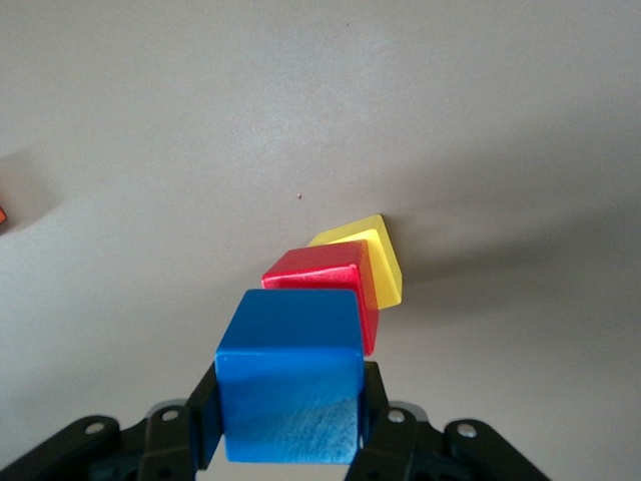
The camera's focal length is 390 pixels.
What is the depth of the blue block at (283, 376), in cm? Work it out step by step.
True size ≈ 5.1 cm
Edges: (217, 376), (363, 376)
Size in pixels = 363 − 217 = 146 px
Distance from the camera = focal length × true size / size in pixels = 390 × 5.1 / 146 = 13.6 cm
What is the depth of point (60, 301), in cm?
34.4
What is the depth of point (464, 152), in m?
0.25
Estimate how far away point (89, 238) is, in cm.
32.1
